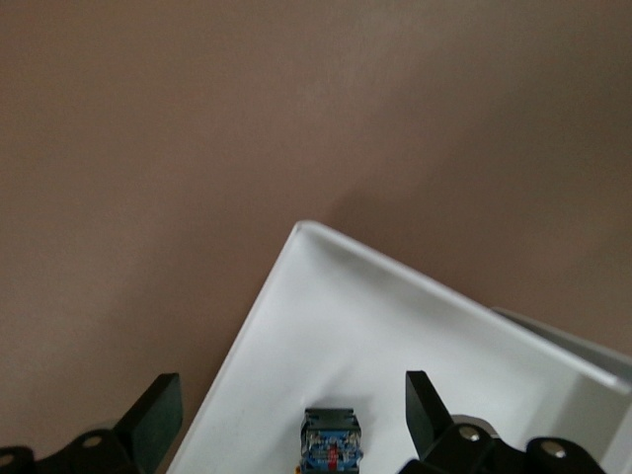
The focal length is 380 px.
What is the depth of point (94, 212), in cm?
29.1
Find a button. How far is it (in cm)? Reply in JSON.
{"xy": [331, 445], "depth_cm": 27.2}
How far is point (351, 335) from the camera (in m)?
0.30
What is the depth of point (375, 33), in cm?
30.9
